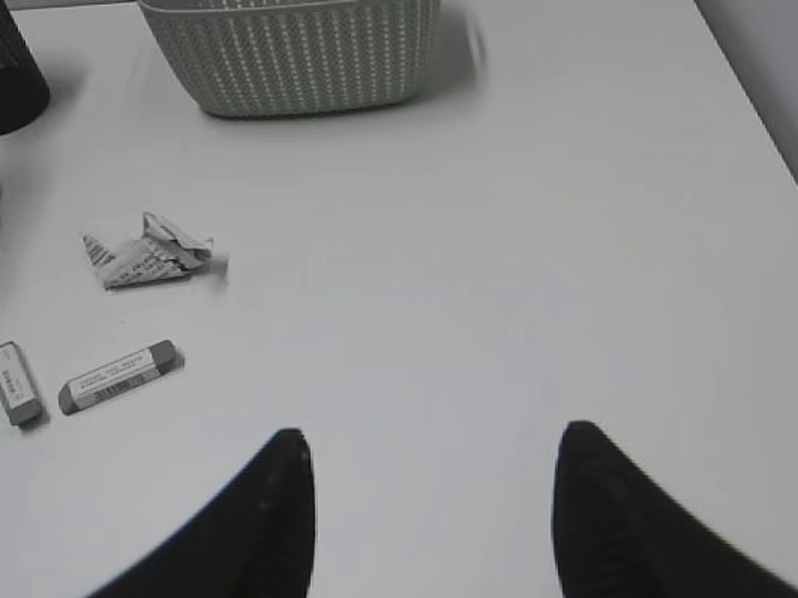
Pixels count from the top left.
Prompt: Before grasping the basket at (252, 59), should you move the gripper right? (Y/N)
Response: N

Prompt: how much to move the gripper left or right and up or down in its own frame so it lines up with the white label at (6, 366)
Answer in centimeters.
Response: You'd move 22.4 cm to the left and 10.7 cm down.

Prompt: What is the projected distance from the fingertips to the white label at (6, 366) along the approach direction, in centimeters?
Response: The white label at (6, 366) is 25.8 cm ahead.

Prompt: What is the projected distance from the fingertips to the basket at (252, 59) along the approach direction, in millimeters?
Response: Around 424 mm to go.

